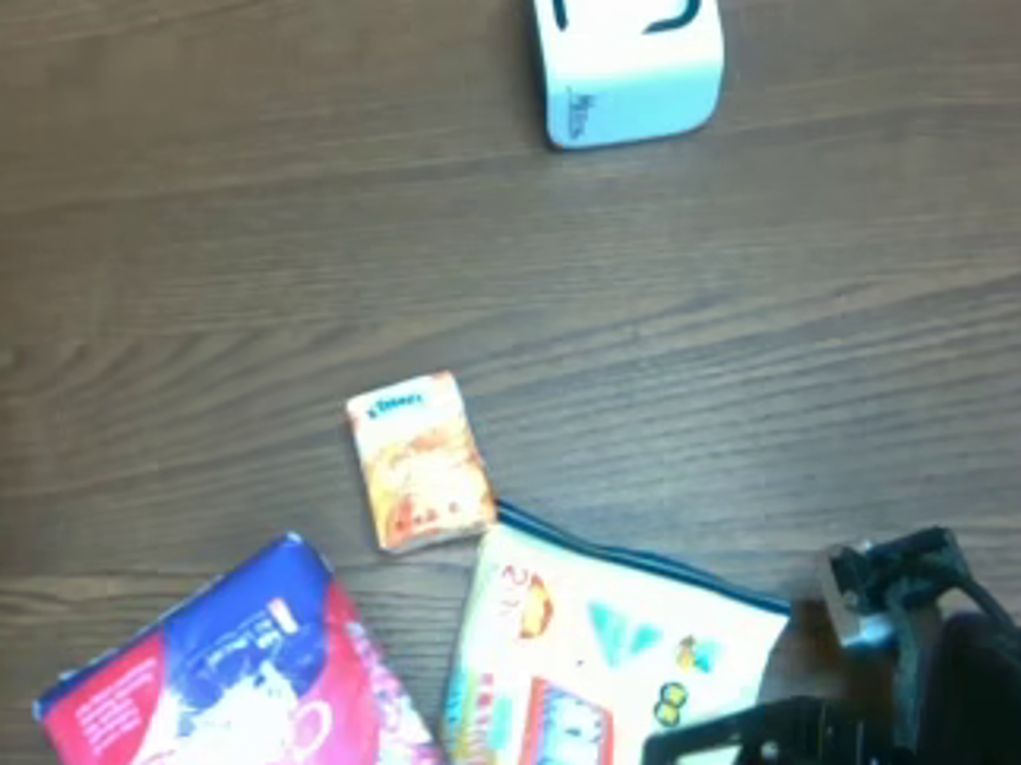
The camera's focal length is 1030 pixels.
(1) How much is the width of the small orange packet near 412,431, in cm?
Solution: The breadth of the small orange packet near 412,431 is about 5 centimetres.
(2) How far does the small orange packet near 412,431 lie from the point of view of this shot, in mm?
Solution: Relative to the camera, the small orange packet near 412,431 sits at a depth of 474 millimetres.
